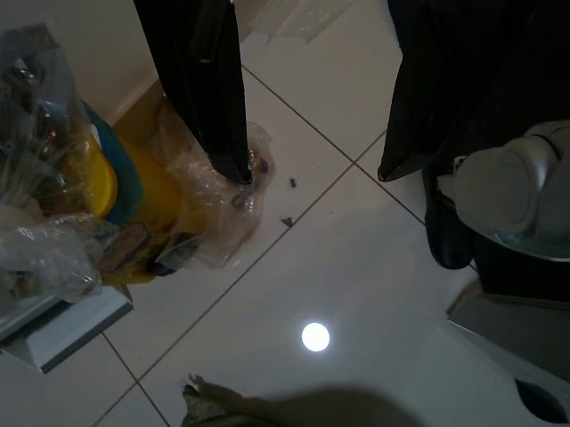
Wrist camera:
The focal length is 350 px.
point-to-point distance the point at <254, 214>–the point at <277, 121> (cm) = 17.6
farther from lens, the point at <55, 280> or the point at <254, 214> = point at <254, 214>
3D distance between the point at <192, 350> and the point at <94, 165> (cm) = 37.8
